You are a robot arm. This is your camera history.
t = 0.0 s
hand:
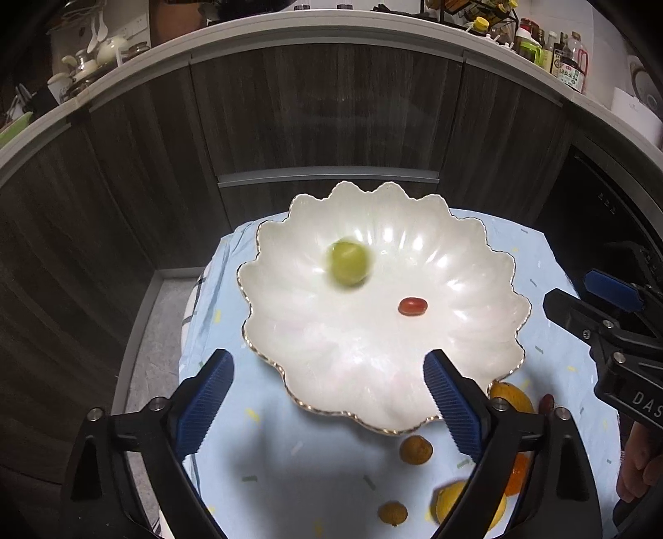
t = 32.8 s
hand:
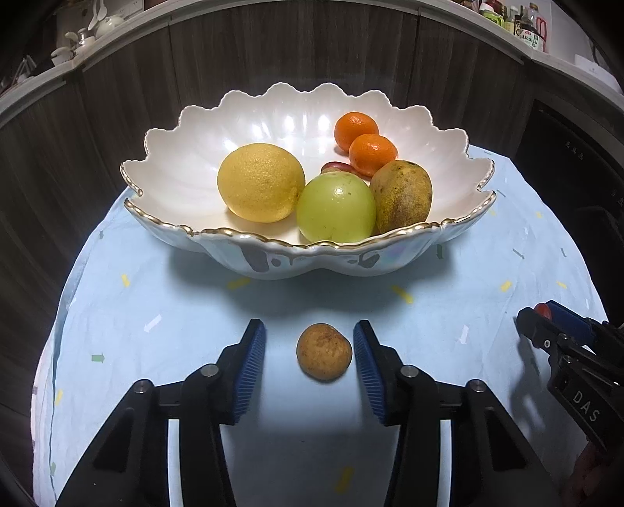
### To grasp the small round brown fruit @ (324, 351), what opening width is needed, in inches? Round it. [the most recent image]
~1 inch

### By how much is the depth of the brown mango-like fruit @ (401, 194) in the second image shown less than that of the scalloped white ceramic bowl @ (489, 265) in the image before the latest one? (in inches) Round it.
5 inches

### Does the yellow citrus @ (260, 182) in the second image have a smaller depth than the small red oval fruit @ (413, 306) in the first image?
Yes

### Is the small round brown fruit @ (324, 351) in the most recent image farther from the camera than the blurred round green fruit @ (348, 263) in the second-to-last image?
No

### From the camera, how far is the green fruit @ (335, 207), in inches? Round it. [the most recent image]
~5 inches

